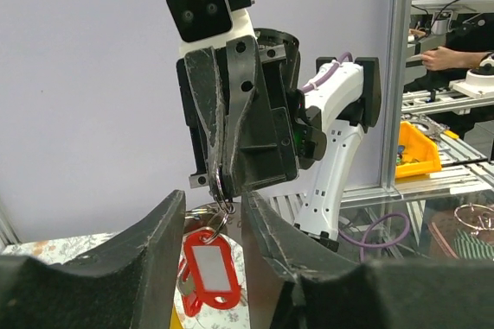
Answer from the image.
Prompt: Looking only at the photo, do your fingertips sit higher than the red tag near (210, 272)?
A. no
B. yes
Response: B

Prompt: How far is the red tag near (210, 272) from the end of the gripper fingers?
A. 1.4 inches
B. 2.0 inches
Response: A

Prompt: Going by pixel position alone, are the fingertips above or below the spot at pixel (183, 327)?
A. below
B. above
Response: B

